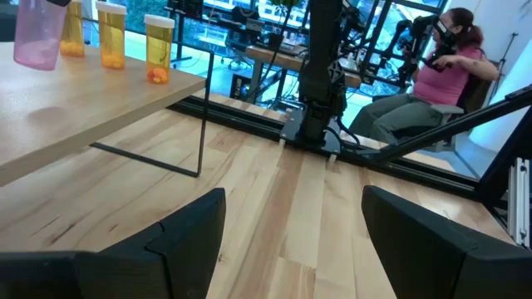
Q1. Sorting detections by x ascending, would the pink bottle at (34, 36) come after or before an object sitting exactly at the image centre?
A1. before

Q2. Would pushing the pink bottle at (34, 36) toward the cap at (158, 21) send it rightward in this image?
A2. yes

